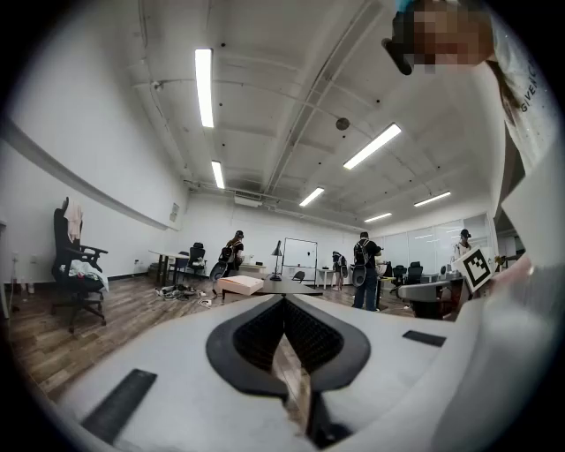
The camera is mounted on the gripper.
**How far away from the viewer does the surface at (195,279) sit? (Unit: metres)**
3.628 metres

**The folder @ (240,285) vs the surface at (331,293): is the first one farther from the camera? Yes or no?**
No

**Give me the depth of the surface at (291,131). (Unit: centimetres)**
231.9 centimetres

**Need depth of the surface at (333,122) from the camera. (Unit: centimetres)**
219.7 centimetres

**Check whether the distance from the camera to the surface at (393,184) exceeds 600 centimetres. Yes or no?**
No

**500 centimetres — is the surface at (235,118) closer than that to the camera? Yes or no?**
Yes

